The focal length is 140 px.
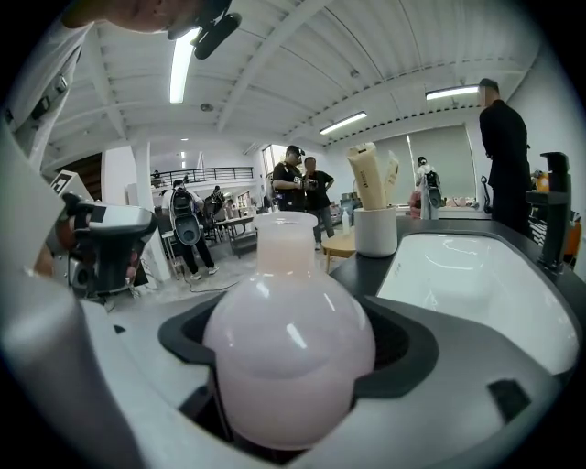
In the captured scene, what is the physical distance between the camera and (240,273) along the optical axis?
2.03 meters

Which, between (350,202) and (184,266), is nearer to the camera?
(184,266)

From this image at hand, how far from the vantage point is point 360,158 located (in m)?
0.19

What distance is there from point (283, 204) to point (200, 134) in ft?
8.21

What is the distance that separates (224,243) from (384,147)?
515.3 centimetres

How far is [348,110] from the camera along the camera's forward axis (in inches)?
88.87

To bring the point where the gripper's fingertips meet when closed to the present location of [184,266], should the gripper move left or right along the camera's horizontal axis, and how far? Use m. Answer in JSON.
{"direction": "left", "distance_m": 2.378}

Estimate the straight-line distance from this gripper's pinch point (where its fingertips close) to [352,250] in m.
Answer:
1.11

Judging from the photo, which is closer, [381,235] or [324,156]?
[381,235]

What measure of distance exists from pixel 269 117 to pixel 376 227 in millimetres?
3477

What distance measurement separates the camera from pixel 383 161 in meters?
3.52

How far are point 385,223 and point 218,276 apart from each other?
2.39m

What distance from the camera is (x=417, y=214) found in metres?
2.68

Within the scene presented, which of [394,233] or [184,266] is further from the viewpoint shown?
[184,266]

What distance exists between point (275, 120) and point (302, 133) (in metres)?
0.81

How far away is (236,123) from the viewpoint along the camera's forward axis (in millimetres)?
2530

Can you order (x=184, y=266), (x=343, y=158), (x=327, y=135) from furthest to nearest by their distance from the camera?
1. (x=343, y=158)
2. (x=327, y=135)
3. (x=184, y=266)

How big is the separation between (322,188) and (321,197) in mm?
158

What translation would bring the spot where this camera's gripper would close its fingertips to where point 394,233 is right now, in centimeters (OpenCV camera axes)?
(20.2, -4.4, 12.3)

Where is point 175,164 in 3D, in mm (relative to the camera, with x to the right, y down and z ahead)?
(-6172, -3391, 5596)

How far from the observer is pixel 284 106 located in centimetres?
226.1

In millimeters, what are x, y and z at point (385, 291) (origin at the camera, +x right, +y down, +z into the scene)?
(142, 96, 175)

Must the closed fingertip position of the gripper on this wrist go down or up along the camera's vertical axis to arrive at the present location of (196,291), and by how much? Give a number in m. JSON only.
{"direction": "down", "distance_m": 0.818}

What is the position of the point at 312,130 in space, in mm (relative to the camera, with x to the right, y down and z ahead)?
(586, -2814, 3452)

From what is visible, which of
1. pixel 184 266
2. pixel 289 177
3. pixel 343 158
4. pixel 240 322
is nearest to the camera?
pixel 240 322

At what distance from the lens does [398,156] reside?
310.8cm

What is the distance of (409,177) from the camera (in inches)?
119.62
